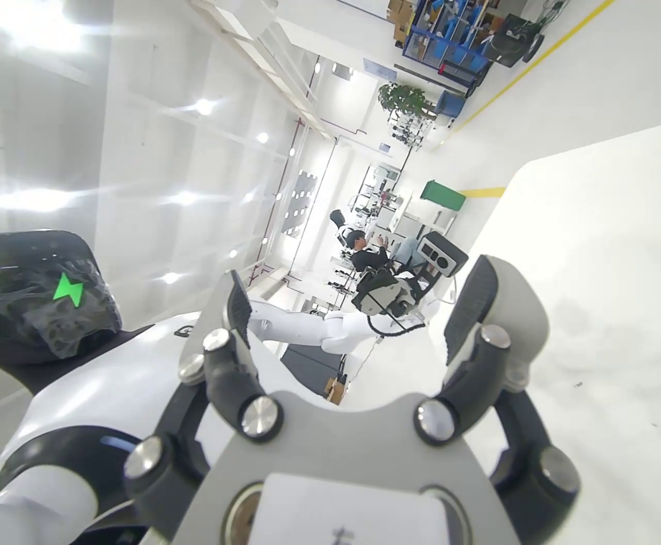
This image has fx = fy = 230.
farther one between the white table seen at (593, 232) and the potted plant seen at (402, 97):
potted plant
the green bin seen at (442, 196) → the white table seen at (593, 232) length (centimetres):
251.7
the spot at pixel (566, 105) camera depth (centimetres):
168.1
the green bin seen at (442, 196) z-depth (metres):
2.717
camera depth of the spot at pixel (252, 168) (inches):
222.0
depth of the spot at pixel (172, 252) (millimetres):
4534
